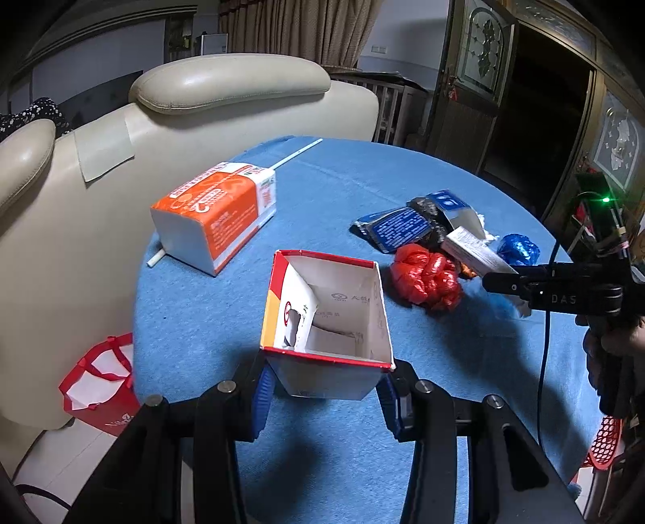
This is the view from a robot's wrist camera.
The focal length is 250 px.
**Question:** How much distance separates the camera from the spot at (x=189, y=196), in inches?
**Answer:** Approximately 8.3 inches

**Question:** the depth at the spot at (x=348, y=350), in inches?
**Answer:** Approximately 5.4 inches

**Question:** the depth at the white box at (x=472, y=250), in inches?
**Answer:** Approximately 8.3 inches

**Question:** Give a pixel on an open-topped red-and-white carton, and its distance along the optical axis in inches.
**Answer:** (x=335, y=323), 5.5 inches

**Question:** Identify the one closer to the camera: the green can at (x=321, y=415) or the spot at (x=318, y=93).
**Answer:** This image doesn't seem to have a green can in it.

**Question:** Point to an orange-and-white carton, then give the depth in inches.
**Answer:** (x=218, y=214), 8.3 inches

